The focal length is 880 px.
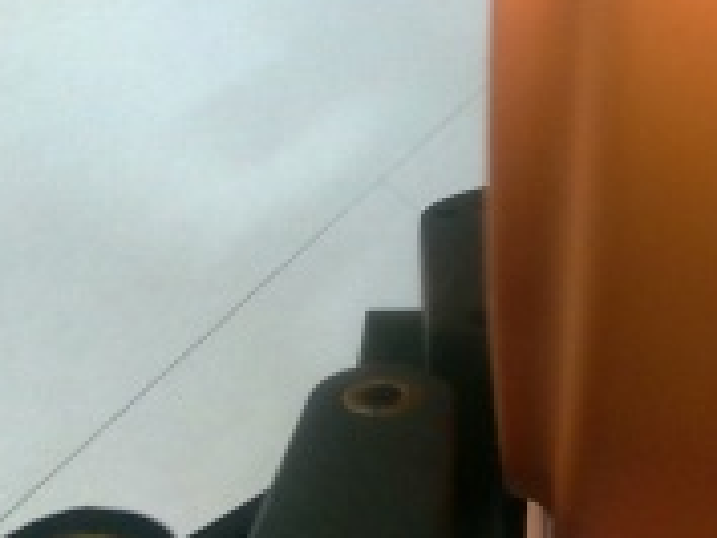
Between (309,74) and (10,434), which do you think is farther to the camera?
(309,74)

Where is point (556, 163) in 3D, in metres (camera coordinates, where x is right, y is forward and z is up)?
(0.011, 0.049, 0.006)

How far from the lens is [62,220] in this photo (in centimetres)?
26.0

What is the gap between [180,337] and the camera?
25.3 cm

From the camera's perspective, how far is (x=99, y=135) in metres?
0.285

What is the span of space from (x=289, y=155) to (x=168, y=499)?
13.5 centimetres

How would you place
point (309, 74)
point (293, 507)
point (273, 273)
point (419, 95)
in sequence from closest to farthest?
point (293, 507) < point (273, 273) < point (309, 74) < point (419, 95)

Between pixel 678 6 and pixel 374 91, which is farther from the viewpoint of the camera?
pixel 374 91

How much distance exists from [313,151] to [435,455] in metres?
0.252

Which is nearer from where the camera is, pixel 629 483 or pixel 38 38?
pixel 629 483

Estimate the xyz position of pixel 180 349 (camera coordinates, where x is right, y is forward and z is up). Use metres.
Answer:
(-0.049, 0.250, -0.023)

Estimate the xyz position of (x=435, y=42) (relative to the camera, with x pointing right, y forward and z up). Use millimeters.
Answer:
(35, 395, 99)

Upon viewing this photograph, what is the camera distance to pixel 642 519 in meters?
0.063

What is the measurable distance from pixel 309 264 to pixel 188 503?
9.2 centimetres

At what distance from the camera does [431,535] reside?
0.213ft

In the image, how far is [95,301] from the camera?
249 millimetres

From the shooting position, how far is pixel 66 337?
0.239 metres

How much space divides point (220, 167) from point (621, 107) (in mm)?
260

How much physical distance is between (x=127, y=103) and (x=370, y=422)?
23.9 cm

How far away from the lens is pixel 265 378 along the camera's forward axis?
0.256 m

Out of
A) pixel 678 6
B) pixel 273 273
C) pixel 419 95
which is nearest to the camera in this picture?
pixel 678 6

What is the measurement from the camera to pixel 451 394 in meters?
0.085

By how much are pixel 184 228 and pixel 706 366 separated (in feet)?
0.778
